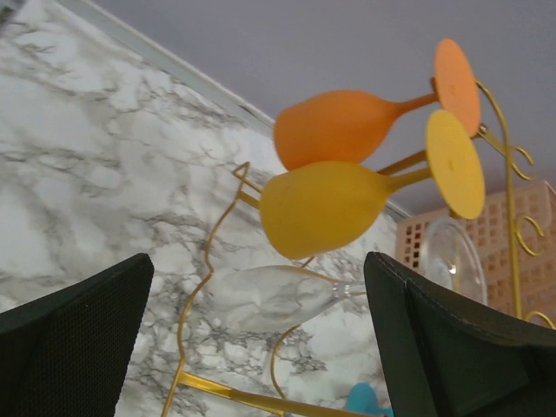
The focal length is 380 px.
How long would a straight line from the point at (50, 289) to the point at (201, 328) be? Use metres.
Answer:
0.175
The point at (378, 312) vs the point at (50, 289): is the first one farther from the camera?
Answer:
No.
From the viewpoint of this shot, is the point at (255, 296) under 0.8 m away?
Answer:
Yes.
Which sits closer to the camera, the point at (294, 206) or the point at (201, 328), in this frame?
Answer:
point at (294, 206)
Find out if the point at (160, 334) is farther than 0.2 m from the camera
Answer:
Yes.
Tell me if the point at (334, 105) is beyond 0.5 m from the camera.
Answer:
No.
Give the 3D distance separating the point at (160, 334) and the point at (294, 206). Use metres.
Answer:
0.240
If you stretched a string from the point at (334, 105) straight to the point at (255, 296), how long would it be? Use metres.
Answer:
0.283
